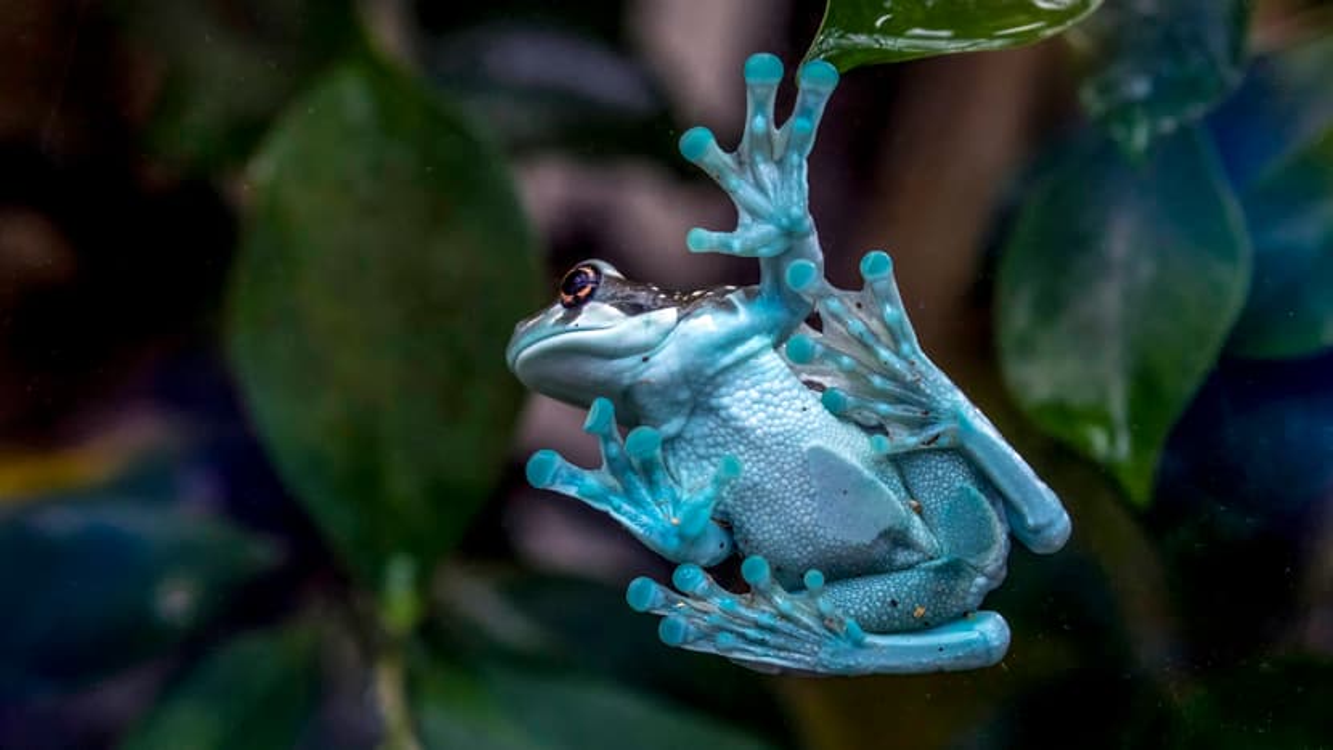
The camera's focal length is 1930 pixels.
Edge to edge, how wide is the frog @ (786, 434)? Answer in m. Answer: 0.036 m
